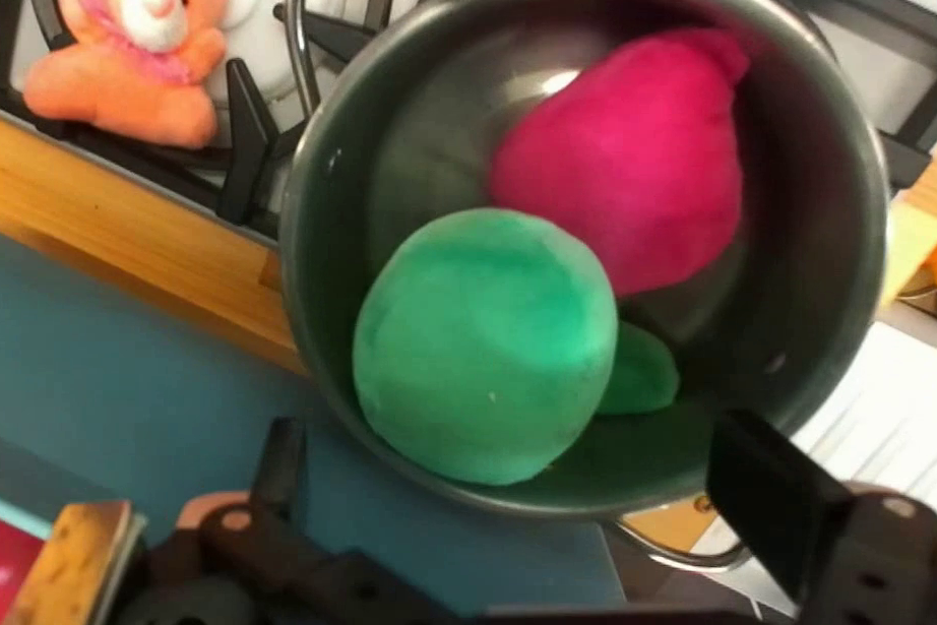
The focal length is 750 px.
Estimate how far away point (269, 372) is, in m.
0.239
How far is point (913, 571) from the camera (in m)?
0.095
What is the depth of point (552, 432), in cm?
16.9
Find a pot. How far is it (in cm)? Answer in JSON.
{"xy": [763, 321], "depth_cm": 19.9}
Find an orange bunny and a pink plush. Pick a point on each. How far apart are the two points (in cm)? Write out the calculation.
Orange bunny: pixel (117, 82), depth ~ 22.2 cm
Pink plush: pixel (619, 159), depth ~ 17.1 cm
Difference across the image ~ 13.9 cm
Depth difference = 22.2 - 17.1 = 5.1 cm
Straight-line distance = sqrt(difference across the image**2 + depth difference**2) = sqrt(13.9**2 + 5.1**2) = 14.8 cm
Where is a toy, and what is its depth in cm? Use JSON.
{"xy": [488, 313], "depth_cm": 15.8}
